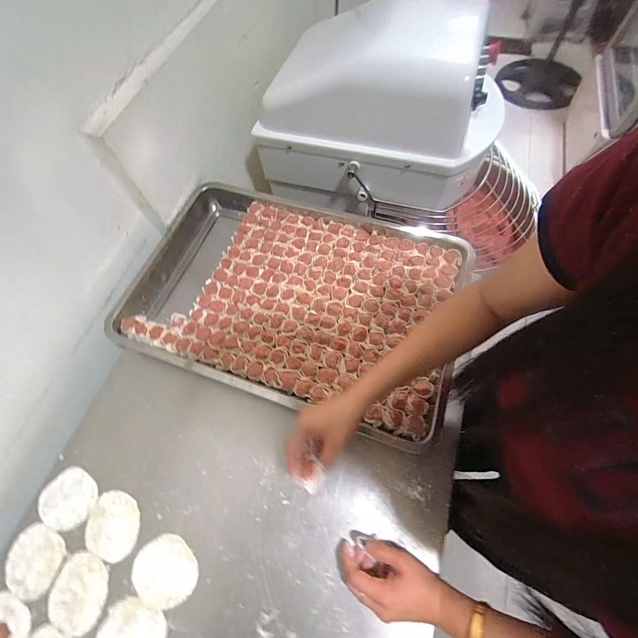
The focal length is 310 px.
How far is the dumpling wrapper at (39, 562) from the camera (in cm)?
44.6
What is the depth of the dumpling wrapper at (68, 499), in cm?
48.0
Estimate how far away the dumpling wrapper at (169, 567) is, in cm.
43.3
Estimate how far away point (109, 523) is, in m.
0.46
